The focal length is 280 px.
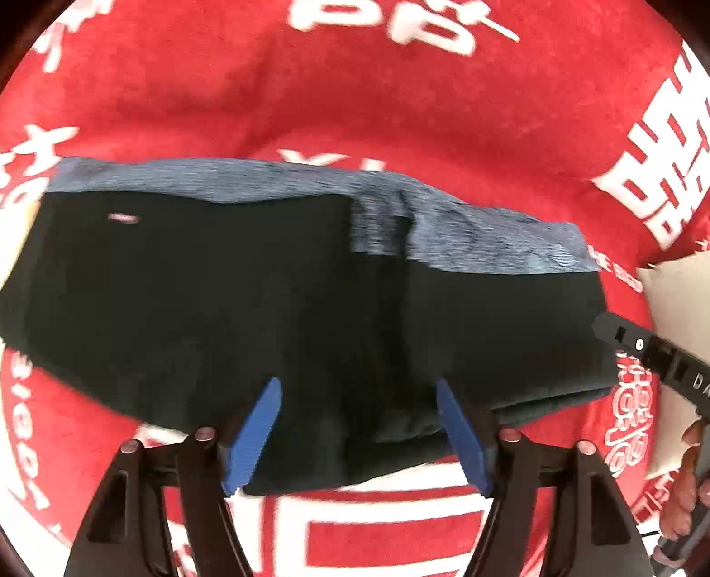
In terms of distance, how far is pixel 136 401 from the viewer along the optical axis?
116 millimetres

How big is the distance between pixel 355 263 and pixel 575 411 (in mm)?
232

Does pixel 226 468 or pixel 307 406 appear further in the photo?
pixel 307 406

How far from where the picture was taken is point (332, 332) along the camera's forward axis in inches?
5.86

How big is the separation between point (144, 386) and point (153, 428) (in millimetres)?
42

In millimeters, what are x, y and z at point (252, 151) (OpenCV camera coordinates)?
(-99, -134, 234)

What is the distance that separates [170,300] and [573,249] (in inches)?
11.97

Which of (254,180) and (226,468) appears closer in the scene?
(226,468)

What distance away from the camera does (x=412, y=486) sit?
0.137m

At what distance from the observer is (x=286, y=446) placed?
0.122 meters

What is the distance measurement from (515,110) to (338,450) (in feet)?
0.932

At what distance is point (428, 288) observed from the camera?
6.02 inches

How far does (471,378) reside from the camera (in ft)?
0.449

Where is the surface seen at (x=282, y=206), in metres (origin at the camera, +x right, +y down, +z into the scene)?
(-0.048, -0.055, 0.175)

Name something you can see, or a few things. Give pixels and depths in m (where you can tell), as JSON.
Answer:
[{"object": "small light tag", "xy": [123, 217]}, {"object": "red blanket", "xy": [356, 110], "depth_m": 0.208}, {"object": "pants", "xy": [247, 304], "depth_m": 0.150}, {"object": "blue-grey patterned waistband", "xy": [483, 241], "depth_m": 0.165}]

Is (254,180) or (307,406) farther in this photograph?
(254,180)

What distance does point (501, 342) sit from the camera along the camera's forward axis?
0.482ft

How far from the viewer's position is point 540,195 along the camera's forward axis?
257 millimetres
